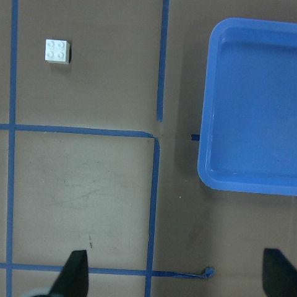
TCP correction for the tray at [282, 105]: Right by 197 millimeters, up by 94 millimeters.
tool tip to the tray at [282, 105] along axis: 326 millimeters.
